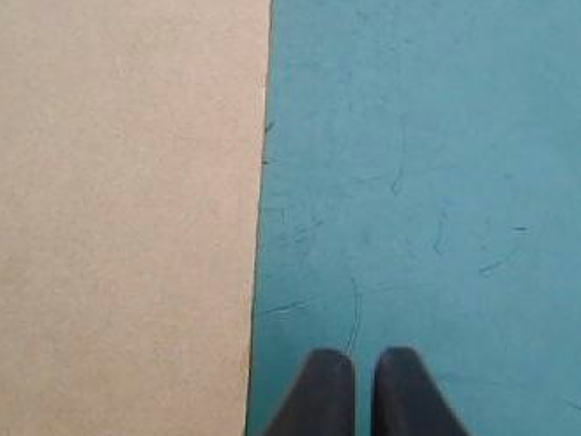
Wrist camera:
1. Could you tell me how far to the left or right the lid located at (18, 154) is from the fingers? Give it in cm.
left 10.4 cm
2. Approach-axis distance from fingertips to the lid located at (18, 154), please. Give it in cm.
15.2 cm
